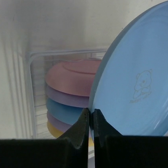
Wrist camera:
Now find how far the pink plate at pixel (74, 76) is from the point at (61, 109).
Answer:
about 69 mm
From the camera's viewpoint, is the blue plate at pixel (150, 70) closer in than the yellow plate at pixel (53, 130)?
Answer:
yes
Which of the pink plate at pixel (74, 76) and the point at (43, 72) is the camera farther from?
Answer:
the point at (43, 72)
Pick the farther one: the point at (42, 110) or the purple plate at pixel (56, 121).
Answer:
the point at (42, 110)
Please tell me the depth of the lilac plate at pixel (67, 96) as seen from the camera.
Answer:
about 274 mm
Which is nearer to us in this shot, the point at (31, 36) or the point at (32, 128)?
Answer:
the point at (31, 36)
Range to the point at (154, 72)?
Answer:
about 197 mm
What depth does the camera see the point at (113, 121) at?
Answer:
about 184 mm
